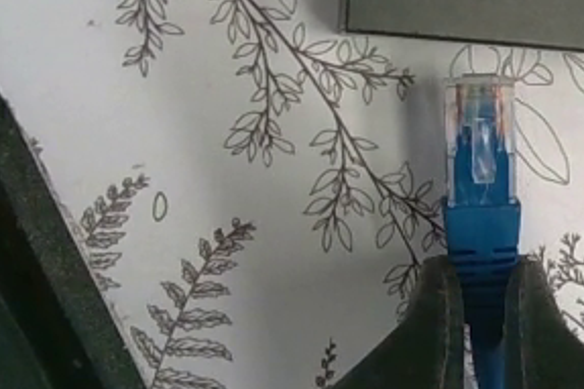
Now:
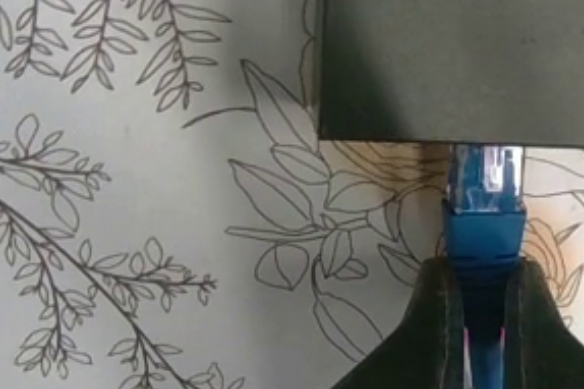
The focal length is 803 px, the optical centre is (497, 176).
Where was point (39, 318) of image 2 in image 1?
[251, 100]
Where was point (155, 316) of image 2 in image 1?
[356, 108]
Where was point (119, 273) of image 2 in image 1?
[326, 60]
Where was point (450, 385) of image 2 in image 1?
on the gripper
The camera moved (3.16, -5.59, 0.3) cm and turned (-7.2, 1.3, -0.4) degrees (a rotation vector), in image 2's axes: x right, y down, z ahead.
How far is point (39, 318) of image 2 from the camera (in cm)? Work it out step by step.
Match in image 1: (251, 100)
Lens distortion: small
With the camera's turn undone = (251, 100) rotated by (7.2, -1.3, 0.4) degrees = (227, -6)
Disparity in y = -6 - 318 = -324 px
Pixels from centre = -6 - 176 = -182 px
Depth = (focal length × move down - pixels from centre × move ahead) / disparity = (803 × (-5.59) - (-182) × 0.3) / (-324) = (-4488.77 - (-54.6)) / (-324) = -4434.17 / (-324) = 13.7 cm
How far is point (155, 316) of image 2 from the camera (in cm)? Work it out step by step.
Match in image 1: (356, 108)
Lens distortion: small
With the camera's turn undone = (356, 108) rotated by (7.2, -1.3, 0.4) degrees = (335, 3)
Disparity in y = 3 - 316 = -313 px
Pixels from centre = 3 - 176 = -173 px
Depth = (focal length × move down - pixels from centre × move ahead) / disparity = (803 × (-5.59) - (-173) × 0.3) / (-313) = (-4488.77 - (-51.9)) / (-313) = -4436.87 / (-313) = 14.2 cm
